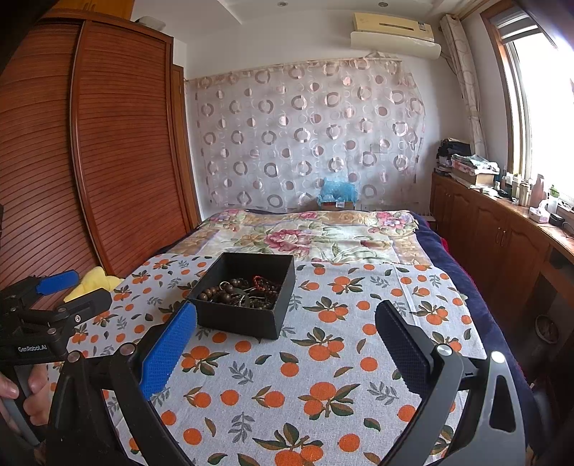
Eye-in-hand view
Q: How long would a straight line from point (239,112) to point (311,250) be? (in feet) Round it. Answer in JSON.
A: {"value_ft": 5}
